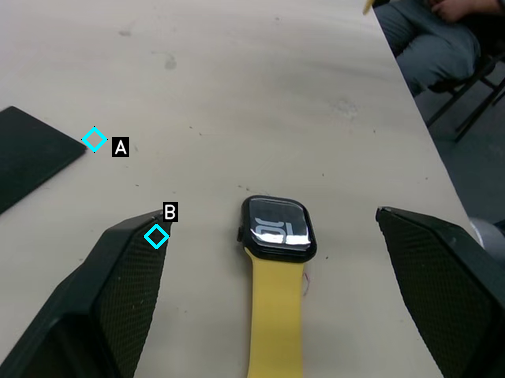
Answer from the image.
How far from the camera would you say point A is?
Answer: 18.2 centimeters
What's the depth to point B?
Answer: 8.7 centimeters
